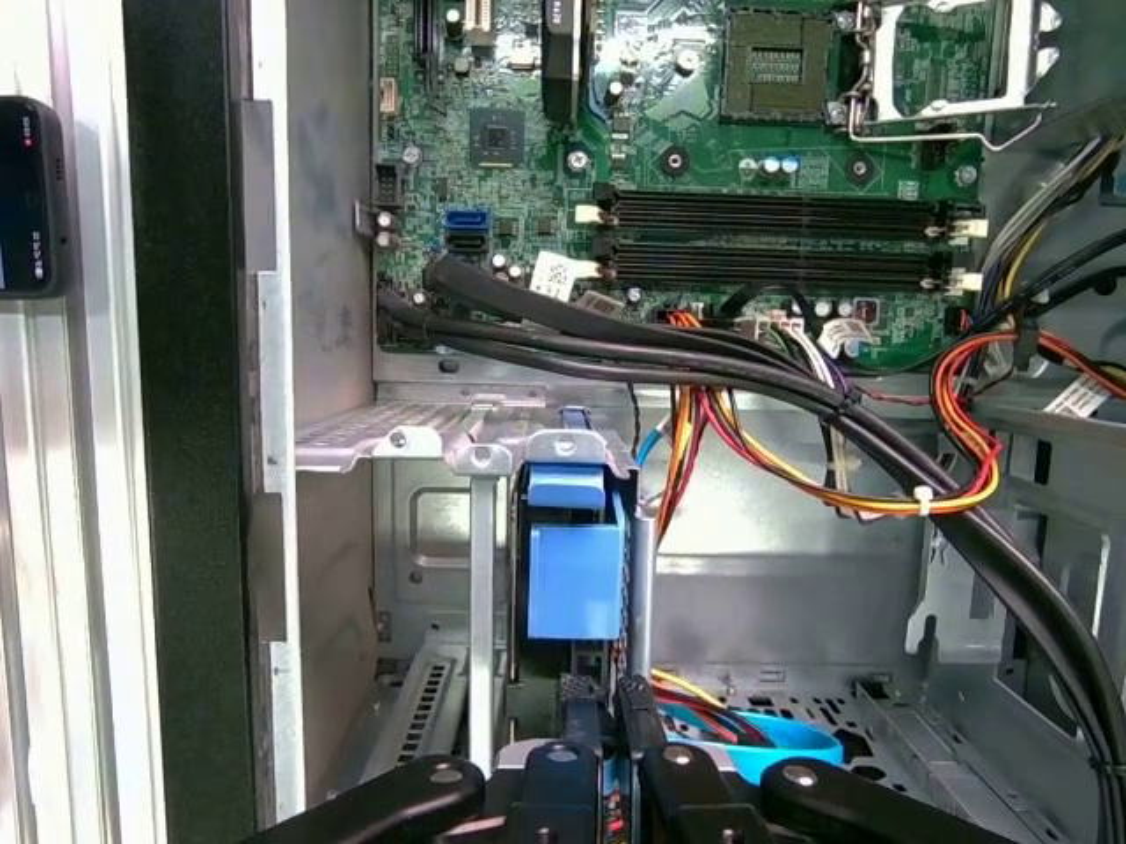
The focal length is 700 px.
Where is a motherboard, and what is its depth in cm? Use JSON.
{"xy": [639, 159], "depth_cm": 28.1}
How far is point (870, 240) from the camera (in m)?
0.283
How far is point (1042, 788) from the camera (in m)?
0.242
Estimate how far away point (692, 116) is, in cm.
27.9
